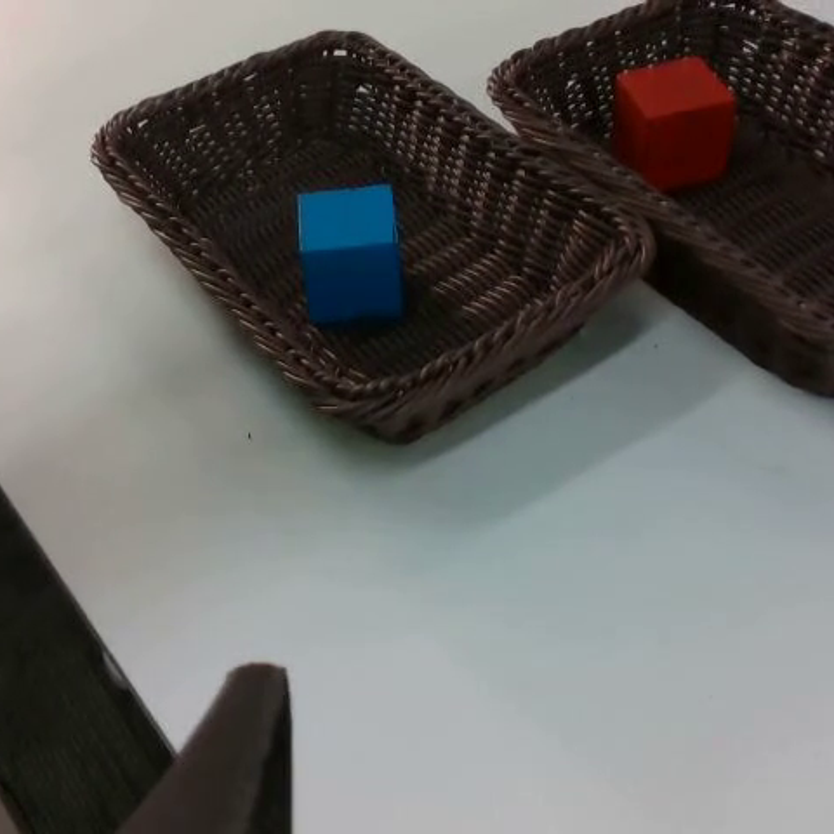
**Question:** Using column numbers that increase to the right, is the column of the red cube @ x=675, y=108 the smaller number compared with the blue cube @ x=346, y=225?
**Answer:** No.

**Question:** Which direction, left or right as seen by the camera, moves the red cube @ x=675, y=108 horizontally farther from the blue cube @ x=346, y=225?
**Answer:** Right.

